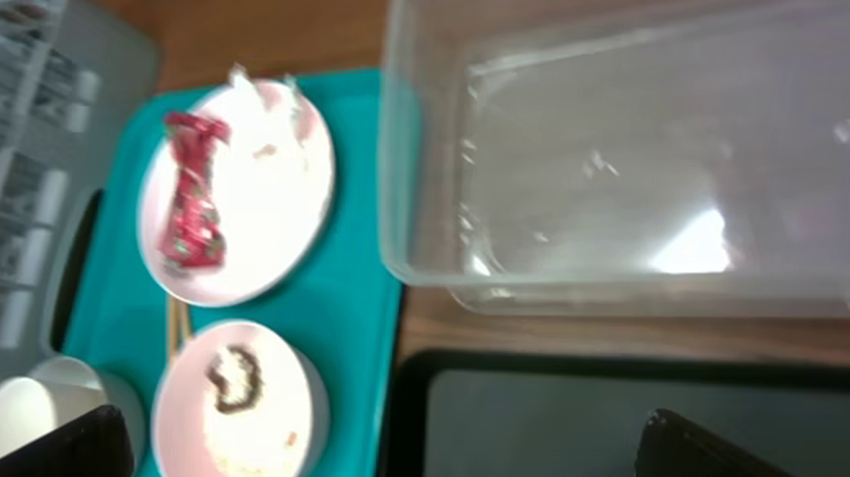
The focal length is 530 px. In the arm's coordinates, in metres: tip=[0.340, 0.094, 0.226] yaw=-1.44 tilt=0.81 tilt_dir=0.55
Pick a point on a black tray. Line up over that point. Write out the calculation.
Black tray: at (514, 425)
Spot straight below the gripper: (543, 413)
Offset right in the picture ≈ -0.016 m
Offset up in the picture ≈ -0.007 m
Picture right, in the arm's axes = (cos(yaw), sin(yaw)) = (cos(-1.44), sin(-1.44)) = (0.130, -0.991)
Picture up, in the arm's axes = (-sin(yaw), cos(yaw)) = (0.991, 0.130)
Move = offset right × picture right + offset up × picture up = -0.016 × (0.130, -0.991) + (-0.007) × (0.991, 0.130) = (-0.009, 0.015) m
Target = tip + move = (0.340, 0.094) + (-0.009, 0.015) = (0.331, 0.109) m
Length of the move = √((-0.009)² + 0.015²) = 0.017 m
Lined up before moving (within 0.02 m)? 0.017 < 0.02, so yes
